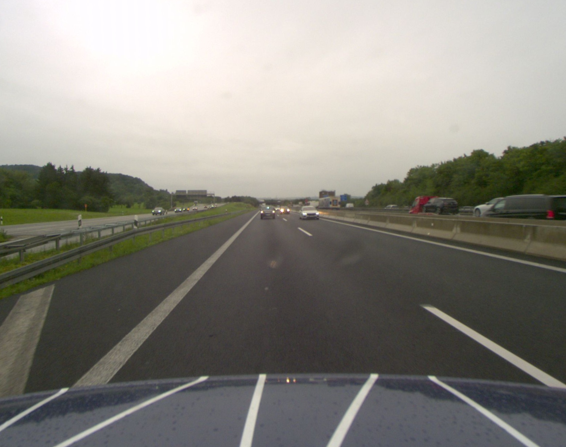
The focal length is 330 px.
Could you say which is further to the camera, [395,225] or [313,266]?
[395,225]

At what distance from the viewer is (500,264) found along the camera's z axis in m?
8.79

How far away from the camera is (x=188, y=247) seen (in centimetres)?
1393

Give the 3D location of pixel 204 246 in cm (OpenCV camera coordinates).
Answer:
(-345, 98, 1409)

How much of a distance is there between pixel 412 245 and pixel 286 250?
4.83 metres

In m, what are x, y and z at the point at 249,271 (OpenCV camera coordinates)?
(-0.90, 1.21, 8.53)

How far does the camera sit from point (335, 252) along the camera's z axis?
11.7 m

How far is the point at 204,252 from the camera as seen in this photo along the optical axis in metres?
12.3

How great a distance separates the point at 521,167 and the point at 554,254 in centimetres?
6584

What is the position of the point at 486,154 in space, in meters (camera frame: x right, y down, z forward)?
(48.56, -16.75, 81.93)

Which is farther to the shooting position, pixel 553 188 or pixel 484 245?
pixel 553 188

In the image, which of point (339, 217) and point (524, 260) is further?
point (339, 217)

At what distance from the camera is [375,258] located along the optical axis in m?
10.2

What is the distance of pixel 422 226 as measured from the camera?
51.8 ft

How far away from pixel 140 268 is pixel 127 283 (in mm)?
1802

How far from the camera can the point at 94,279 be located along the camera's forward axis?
7886mm

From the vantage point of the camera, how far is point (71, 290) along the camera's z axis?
6.91 m

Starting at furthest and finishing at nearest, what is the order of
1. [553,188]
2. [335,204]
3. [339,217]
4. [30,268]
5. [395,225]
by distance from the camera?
[335,204] → [553,188] → [339,217] → [395,225] → [30,268]

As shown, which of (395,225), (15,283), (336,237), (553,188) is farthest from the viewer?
(553,188)

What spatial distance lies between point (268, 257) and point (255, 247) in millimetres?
2838

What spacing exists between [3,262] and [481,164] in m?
87.9

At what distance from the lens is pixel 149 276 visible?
819 centimetres

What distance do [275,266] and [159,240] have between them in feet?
30.9
